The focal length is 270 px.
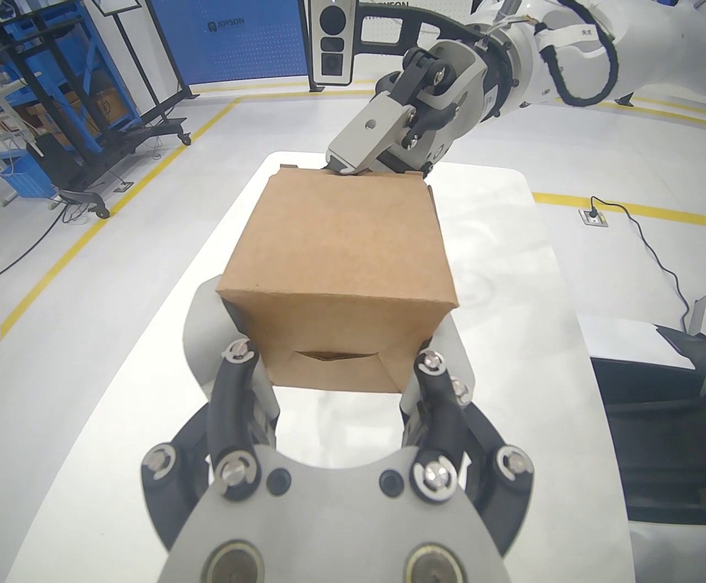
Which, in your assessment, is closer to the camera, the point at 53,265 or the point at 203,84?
the point at 53,265

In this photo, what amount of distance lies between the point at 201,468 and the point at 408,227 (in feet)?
0.354

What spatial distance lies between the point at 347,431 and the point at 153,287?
4.360 ft

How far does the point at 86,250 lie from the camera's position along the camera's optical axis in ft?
4.789

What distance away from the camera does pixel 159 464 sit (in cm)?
6.6

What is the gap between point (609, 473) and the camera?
0.799 ft

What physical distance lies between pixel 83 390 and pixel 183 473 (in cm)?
134.7

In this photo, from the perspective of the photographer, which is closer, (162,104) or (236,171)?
(236,171)

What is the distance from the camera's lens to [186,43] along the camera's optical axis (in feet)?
8.157

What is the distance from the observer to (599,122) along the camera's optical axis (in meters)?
1.864

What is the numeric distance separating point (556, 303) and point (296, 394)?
383 millimetres

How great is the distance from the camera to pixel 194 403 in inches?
11.97

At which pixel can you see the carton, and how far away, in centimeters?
(336, 243), 9.9 centimeters

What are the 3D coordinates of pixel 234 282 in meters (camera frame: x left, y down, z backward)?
(0.034, -0.004, -0.088)

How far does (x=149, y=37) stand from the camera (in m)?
2.358

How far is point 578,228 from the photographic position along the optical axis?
1.249 m

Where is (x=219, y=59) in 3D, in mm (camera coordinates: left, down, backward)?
(1220, -2436, -2571)

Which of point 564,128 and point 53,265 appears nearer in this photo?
point 53,265
